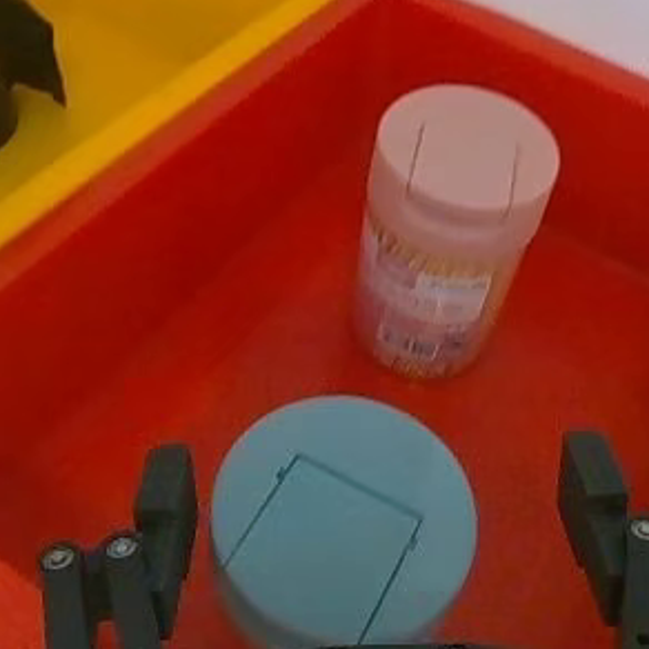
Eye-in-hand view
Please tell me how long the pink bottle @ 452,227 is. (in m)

About 0.089 m

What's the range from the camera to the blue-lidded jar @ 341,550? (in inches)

About 6.1 in

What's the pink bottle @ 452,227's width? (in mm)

About 45 mm

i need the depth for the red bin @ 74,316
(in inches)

About 9.3 in

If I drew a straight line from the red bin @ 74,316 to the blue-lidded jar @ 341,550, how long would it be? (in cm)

About 11.4 cm

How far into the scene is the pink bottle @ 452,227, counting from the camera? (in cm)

About 22.4 cm

